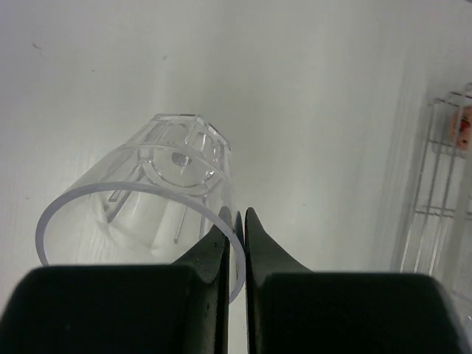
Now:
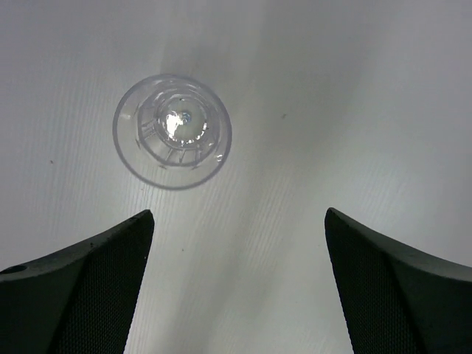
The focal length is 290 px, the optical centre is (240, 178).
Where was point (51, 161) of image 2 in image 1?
out of view
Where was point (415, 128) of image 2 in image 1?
[286, 67]
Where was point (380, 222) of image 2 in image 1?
[276, 156]
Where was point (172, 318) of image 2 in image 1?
hidden
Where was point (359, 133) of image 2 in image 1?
[238, 72]
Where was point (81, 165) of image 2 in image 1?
out of view
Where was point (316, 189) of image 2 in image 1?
[209, 126]
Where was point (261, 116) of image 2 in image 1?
[144, 59]
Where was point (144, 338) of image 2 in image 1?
hidden
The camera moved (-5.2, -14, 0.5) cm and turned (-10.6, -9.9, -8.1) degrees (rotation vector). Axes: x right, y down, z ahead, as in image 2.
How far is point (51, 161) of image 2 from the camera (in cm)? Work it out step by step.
Same point in image 1: out of view, so can't triangulate
Depth by eye ~ 29.7 cm
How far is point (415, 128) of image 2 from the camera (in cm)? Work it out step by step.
Same point in image 1: (286, 67)
Lens distortion: small
Corrected for the turn = (286, 67) rotated by (10.6, 9.9, 8.1) degrees = (369, 5)
Parallax in y = 5 - 128 = -123 px
Pixels from centre = 5 - 178 = -173 px
Depth = (focal length * move down - pixels from centre * move ahead) / parallax = (290 * (-14) - (-173) * 0.5) / (-123) = (-4060 - (-86.5)) / (-123) = -3973.5 / (-123) = 32.3 cm
